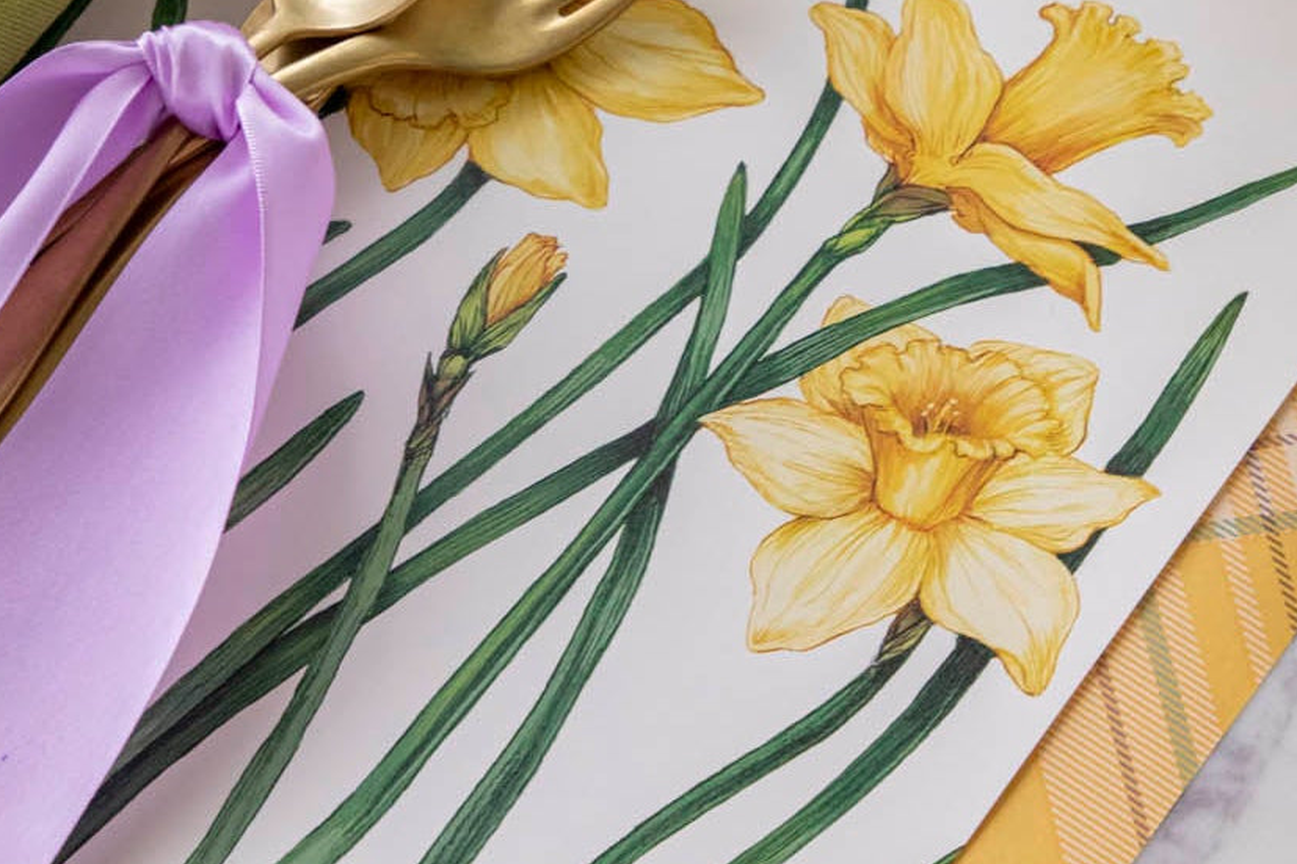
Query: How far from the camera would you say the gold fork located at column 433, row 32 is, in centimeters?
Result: 58.8
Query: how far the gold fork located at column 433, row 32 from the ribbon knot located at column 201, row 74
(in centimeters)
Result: 5.1
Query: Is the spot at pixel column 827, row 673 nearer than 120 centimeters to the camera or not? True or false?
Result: True
